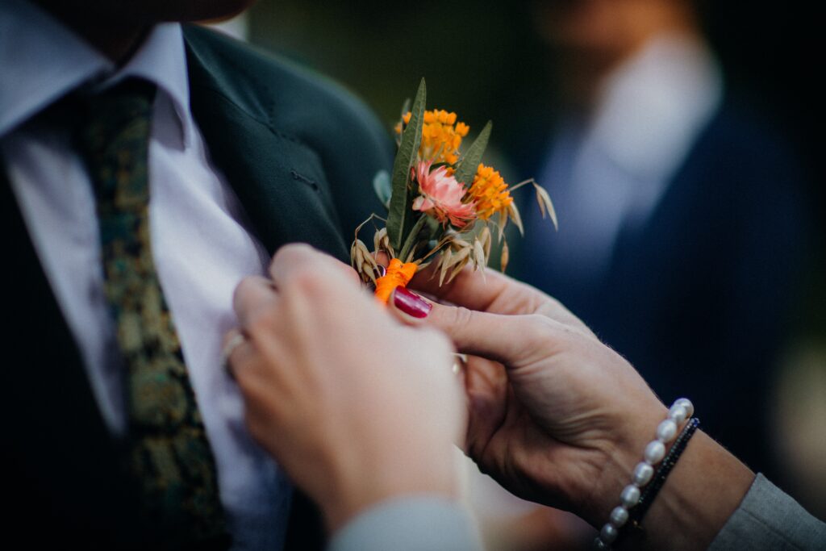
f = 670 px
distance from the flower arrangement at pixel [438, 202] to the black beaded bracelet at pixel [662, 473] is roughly sixteen centimetres
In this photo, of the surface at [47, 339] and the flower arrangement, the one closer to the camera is the surface at [47, 339].
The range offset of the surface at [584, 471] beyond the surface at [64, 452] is ten centimetres.
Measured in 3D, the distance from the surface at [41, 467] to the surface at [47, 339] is four centimetres.
